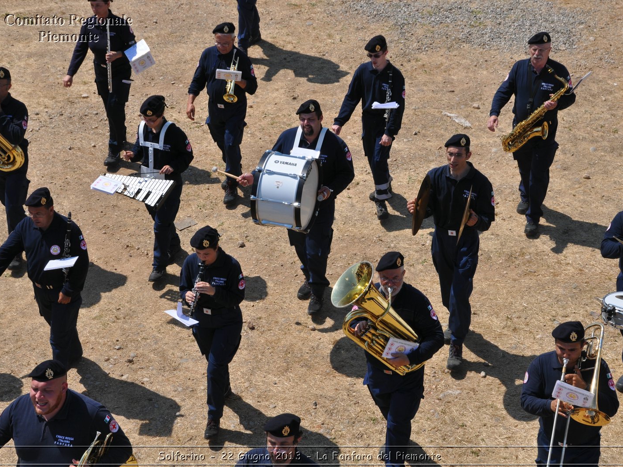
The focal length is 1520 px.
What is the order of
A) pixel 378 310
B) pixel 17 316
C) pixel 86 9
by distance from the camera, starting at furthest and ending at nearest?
pixel 86 9 → pixel 17 316 → pixel 378 310

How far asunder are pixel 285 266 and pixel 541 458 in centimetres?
797

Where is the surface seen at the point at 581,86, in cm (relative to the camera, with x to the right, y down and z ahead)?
(490, -268, 2774)

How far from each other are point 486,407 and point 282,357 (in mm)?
2808

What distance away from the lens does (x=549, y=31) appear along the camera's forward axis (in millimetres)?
30631

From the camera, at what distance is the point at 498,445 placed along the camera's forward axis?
15.3 m

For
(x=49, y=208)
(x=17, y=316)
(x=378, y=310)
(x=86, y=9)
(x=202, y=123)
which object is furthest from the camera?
(x=86, y=9)

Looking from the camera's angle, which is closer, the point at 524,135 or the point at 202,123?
the point at 524,135

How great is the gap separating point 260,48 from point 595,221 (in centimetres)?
1143

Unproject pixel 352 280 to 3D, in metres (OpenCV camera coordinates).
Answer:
(0.38, 0.42, 13.85)

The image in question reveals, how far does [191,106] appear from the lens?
22.5 m

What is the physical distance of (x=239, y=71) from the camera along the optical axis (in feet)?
72.3

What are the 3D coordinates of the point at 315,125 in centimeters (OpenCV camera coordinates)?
(5, -128, 1808)

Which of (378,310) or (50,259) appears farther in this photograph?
(50,259)

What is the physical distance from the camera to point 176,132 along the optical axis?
19.7 m

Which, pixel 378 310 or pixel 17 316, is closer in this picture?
pixel 378 310

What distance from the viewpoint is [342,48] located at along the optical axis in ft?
101

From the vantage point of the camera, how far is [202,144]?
25.9 metres

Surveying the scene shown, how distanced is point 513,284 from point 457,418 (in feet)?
13.0

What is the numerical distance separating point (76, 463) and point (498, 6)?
22588mm

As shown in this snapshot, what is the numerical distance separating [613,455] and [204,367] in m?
5.07

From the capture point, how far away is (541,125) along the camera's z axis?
2032 cm

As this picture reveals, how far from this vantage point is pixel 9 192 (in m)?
20.4
